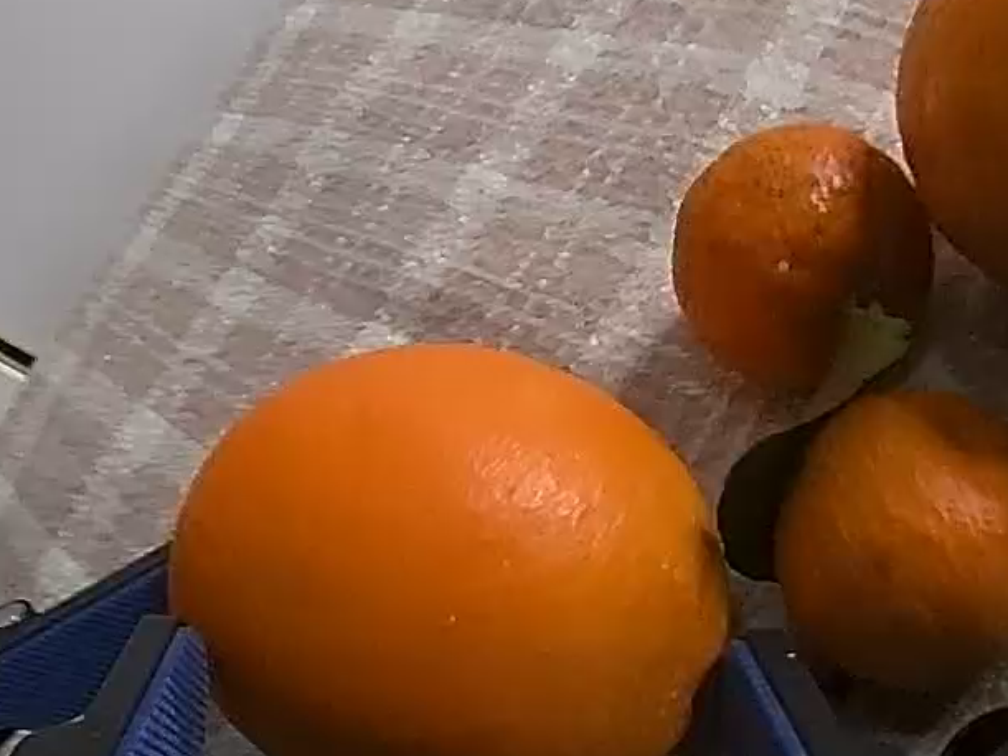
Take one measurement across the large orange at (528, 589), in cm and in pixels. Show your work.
Actual size ≈ 7.0 cm
Opposite edges: (176, 531), (728, 622)
Size in pixels = √((728 - 176)² + (622 - 531)²) = 559 px
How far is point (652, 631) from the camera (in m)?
0.112
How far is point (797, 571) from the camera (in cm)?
11.6
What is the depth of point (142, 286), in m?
0.255
